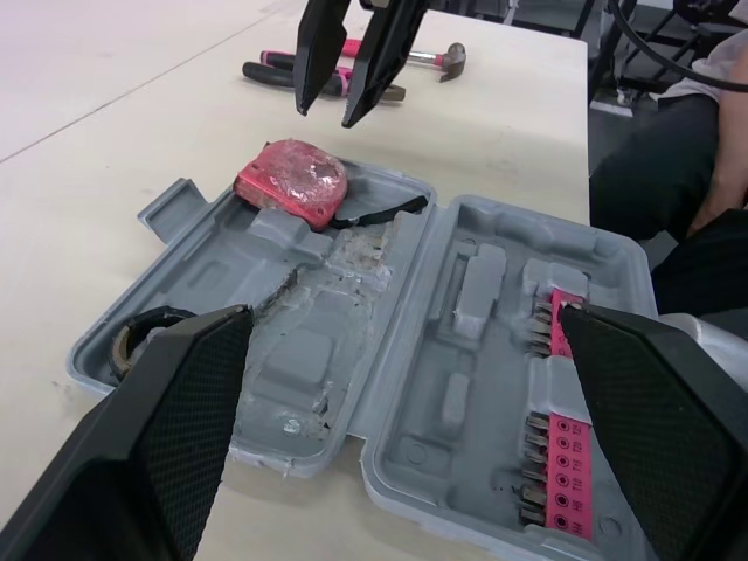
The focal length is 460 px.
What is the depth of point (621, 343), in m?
0.079
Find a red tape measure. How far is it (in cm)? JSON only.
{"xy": [291, 181], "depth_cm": 27.7}
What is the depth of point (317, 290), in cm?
24.2
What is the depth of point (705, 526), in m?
0.062
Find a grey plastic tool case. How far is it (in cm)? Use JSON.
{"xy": [468, 304], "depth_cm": 22.8}
